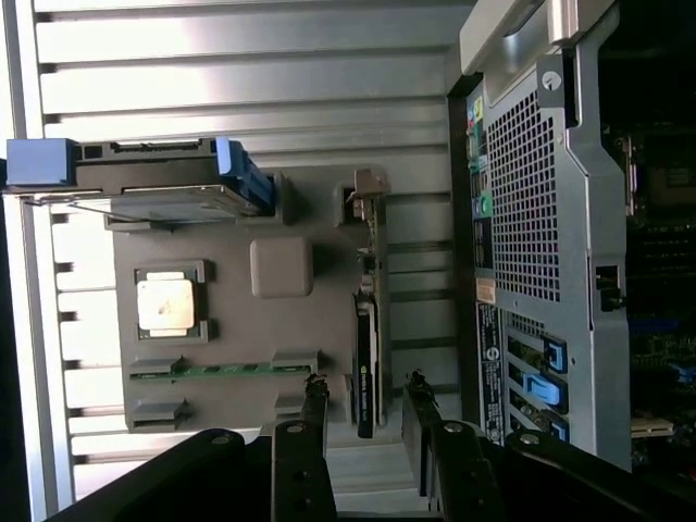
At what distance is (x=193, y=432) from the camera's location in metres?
0.350

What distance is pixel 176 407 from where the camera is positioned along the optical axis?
33.0 centimetres

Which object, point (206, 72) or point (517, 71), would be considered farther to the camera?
point (206, 72)

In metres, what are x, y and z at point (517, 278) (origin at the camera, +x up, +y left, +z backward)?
(-0.008, -0.104, -0.261)

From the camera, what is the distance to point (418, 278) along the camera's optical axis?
0.353 metres

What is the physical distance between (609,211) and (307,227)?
8.52 inches

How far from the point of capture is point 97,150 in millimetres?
190

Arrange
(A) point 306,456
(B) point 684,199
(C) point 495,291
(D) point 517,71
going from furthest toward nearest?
(B) point 684,199 → (C) point 495,291 → (D) point 517,71 → (A) point 306,456

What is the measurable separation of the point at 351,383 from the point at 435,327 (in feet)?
0.272

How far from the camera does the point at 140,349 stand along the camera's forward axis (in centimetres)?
33.7

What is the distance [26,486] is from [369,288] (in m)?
0.341

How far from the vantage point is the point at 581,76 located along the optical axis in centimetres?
19.6

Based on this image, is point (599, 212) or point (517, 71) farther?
point (517, 71)

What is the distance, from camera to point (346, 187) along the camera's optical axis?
1.002ft

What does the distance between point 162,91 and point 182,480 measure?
0.337 metres

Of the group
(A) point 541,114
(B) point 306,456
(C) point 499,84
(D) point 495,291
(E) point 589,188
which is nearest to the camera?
(B) point 306,456

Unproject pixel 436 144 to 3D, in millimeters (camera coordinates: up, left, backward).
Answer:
(99, -73, -348)

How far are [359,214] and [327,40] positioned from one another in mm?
160

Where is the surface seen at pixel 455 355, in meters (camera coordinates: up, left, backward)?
(-0.074, -0.089, -0.353)

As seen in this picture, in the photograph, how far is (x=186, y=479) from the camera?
0.086 m

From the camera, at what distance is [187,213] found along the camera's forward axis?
278mm

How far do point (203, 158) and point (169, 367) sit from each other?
0.189 metres

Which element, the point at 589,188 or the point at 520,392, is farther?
the point at 520,392
